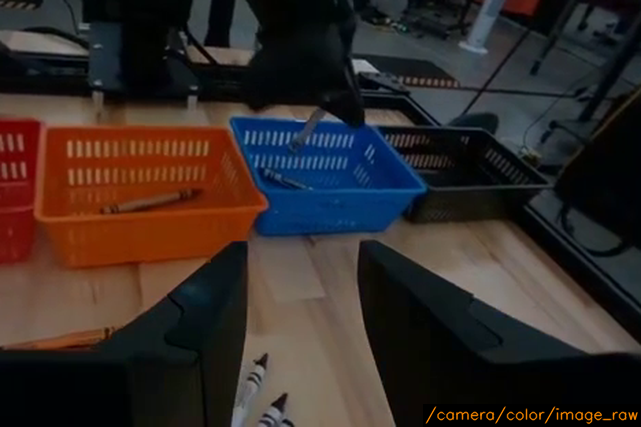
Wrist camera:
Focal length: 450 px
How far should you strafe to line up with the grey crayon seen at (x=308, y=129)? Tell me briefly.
From here, 36 mm to the right.
